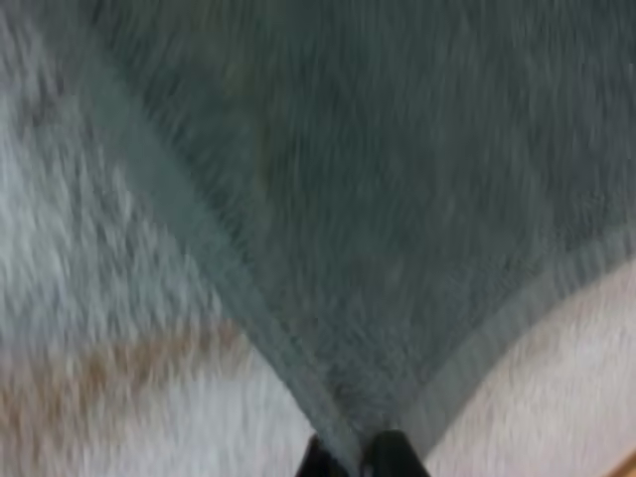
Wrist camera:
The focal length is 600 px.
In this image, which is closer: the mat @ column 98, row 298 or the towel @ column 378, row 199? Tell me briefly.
The mat sits closer.

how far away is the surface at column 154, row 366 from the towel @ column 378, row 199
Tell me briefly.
~2.4 in

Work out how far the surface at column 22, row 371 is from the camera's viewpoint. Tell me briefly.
Close to 4.4 in.

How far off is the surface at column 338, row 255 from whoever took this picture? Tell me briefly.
The surface at column 338, row 255 sits about 5.3 in away.

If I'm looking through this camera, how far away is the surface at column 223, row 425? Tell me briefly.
I'd say 5.2 in.

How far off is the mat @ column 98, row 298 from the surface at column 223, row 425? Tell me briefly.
Roughly 1.6 in.

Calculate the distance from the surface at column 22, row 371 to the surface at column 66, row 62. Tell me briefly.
Roughly 2.2 in in a straight line.

